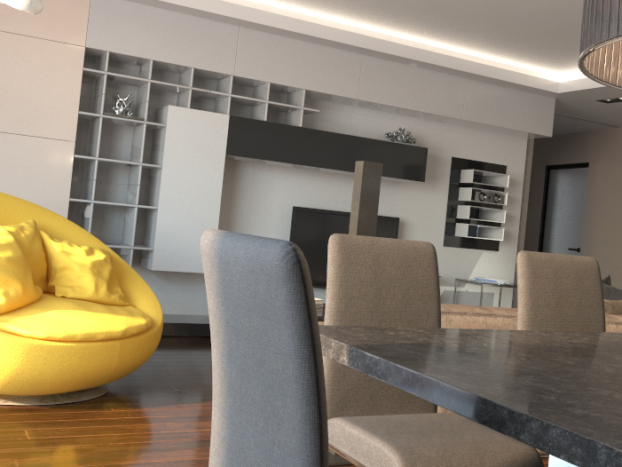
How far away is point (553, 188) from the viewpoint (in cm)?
1046

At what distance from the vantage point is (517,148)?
8091mm

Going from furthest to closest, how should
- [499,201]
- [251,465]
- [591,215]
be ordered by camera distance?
1. [591,215]
2. [499,201]
3. [251,465]

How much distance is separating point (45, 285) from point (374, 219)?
2.06m

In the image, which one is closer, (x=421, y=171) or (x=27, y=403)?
(x=27, y=403)

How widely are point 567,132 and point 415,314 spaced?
851cm

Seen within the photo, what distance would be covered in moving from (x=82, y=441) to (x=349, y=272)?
169cm

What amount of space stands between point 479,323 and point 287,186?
3.80 meters

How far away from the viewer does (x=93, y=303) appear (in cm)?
431

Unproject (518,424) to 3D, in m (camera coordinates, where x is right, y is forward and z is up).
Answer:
(0.29, 1.06, -0.26)

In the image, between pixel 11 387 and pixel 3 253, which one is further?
pixel 3 253

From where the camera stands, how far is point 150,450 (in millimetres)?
3275

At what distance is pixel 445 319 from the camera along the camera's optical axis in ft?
11.1

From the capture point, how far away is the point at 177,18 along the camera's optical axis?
6135 mm

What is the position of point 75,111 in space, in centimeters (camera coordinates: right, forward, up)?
(-170, 587, 89)

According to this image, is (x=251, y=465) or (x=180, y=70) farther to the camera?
(x=180, y=70)

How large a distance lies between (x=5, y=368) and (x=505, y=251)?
223 inches

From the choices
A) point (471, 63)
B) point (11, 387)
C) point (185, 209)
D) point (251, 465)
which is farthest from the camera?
point (471, 63)

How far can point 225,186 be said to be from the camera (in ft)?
22.2

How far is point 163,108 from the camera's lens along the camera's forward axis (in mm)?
6277

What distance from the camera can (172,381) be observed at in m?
4.60

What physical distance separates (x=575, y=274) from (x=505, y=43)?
4447mm

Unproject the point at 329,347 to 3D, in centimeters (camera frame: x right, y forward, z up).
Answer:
(4, 159, -23)
